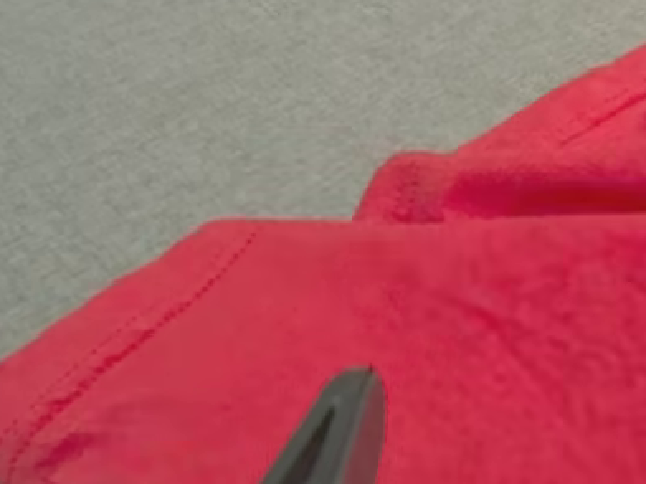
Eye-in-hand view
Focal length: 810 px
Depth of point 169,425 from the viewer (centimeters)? 19.0 centimeters.
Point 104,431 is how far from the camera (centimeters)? 19.3 centimeters.
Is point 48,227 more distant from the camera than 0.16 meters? Yes.
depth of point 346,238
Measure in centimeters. 20.3 centimeters.
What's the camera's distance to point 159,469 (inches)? 7.4 inches.
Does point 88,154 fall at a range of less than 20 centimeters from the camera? No.
